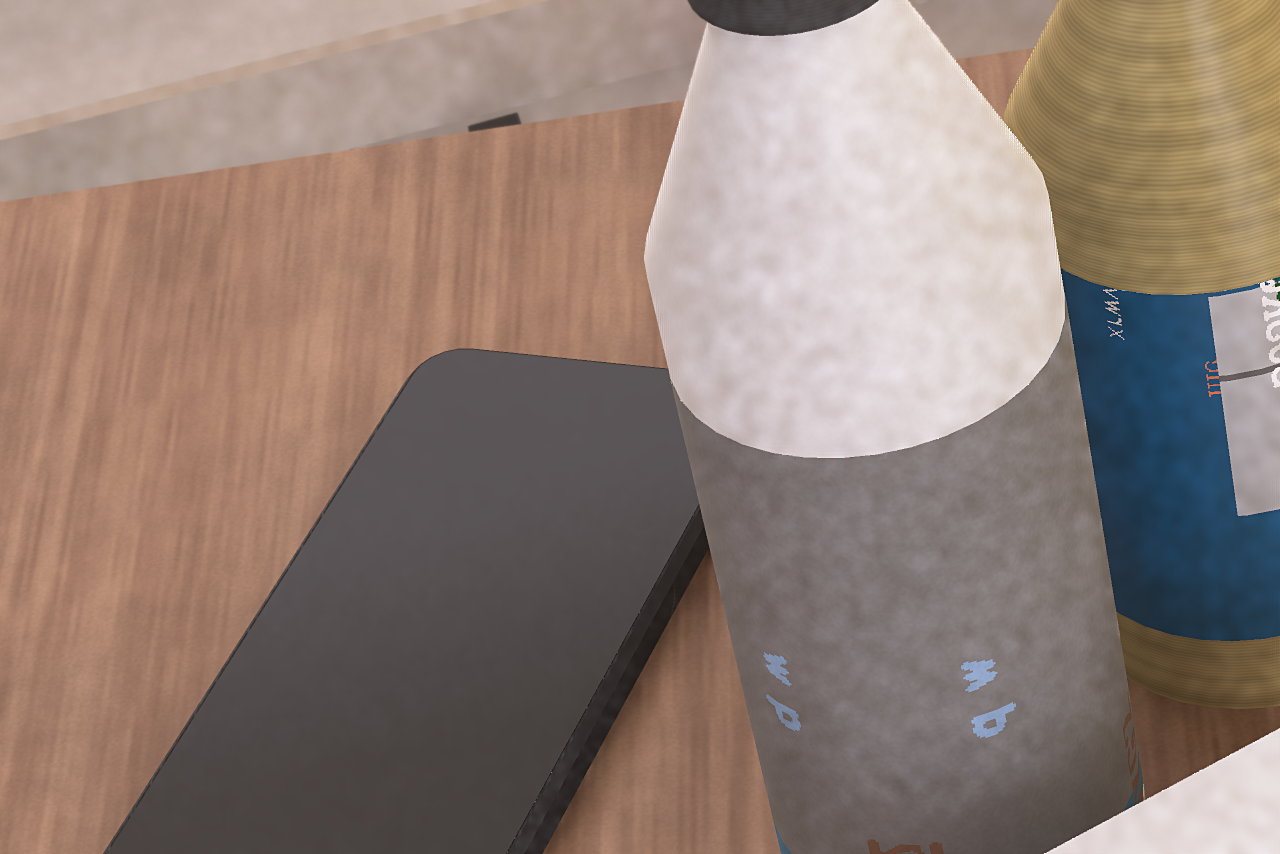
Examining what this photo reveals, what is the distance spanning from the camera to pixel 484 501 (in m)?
0.783

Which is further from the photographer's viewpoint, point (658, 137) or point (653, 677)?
point (658, 137)

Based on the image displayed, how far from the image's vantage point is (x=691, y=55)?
2.048 m

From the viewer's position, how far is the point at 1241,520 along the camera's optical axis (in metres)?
0.693

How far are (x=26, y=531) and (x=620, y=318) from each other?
0.117 m

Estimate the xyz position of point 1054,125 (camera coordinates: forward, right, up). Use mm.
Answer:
(667, 62, 45)

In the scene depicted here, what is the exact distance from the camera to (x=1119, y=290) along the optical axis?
0.670 metres

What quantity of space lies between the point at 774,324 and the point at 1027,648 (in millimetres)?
71

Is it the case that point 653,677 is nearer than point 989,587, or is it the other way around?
point 989,587

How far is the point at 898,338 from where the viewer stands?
60.0 cm

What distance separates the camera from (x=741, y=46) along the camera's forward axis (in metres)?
0.592

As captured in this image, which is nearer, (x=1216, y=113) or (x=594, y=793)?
(x=1216, y=113)

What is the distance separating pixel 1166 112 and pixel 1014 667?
0.086m

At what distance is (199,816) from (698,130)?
0.607 feet

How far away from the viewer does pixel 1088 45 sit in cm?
66.0

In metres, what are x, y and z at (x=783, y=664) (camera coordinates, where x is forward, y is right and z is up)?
(0.646, 0.021, -0.035)

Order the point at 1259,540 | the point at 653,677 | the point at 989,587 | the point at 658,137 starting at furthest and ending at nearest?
the point at 658,137 > the point at 653,677 > the point at 1259,540 > the point at 989,587

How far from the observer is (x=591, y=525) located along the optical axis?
2.535ft

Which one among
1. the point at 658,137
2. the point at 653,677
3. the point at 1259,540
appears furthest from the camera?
the point at 658,137

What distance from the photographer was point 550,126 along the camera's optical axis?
885 mm

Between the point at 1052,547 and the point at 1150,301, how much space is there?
5.3 cm

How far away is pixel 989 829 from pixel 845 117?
122mm

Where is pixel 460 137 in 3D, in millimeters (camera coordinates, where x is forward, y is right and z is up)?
(888, -36, 58)
